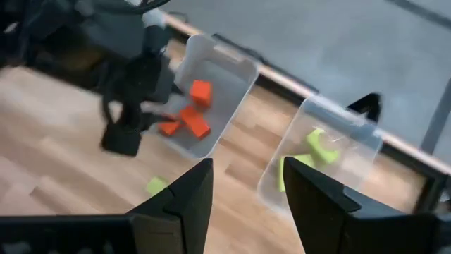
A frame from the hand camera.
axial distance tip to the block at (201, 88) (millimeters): 308
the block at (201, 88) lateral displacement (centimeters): left: 6.2
